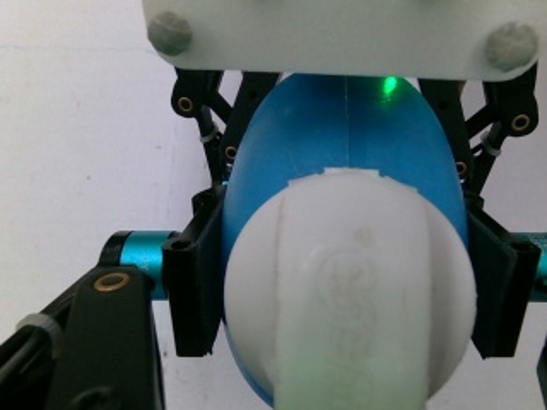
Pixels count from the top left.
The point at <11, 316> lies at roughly 0.304 meters from the camera.
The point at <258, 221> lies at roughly 0.068 meters from the camera.
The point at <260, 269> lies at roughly 0.065 meters from the camera.
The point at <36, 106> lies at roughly 0.306 meters from the camera.
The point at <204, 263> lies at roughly 0.082 meters from the camera.
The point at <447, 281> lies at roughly 0.063 meters from the camera.
